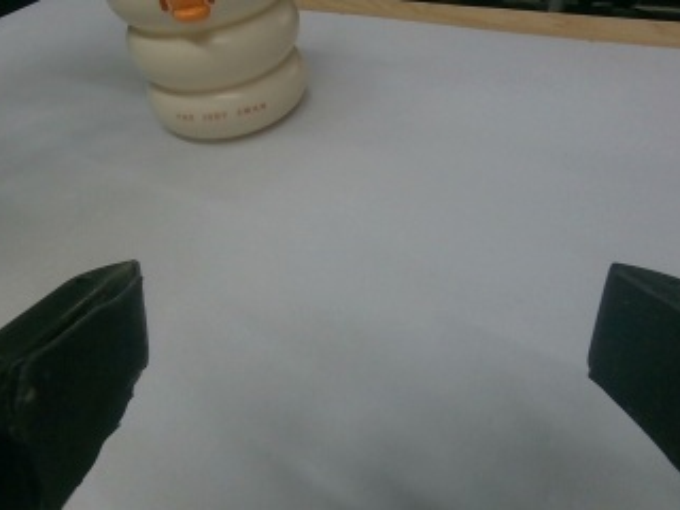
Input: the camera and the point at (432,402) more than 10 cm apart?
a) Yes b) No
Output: a) Yes
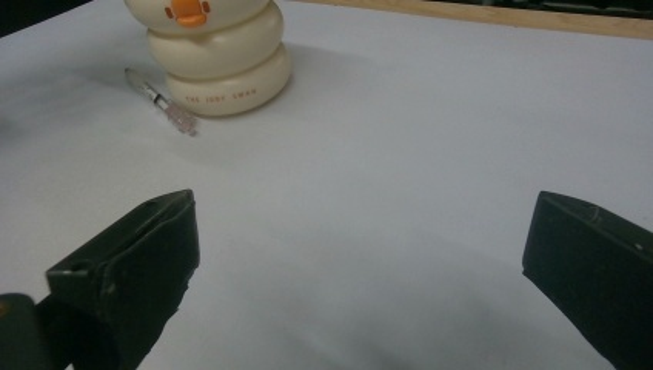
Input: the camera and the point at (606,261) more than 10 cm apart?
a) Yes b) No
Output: b) No
